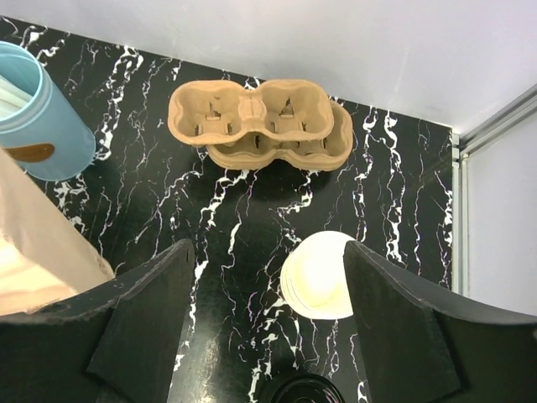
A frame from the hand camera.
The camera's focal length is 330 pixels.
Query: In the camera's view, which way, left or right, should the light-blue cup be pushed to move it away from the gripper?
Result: left
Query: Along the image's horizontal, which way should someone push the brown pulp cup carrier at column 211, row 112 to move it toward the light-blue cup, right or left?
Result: left
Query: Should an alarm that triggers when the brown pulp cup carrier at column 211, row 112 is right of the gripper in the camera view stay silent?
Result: yes
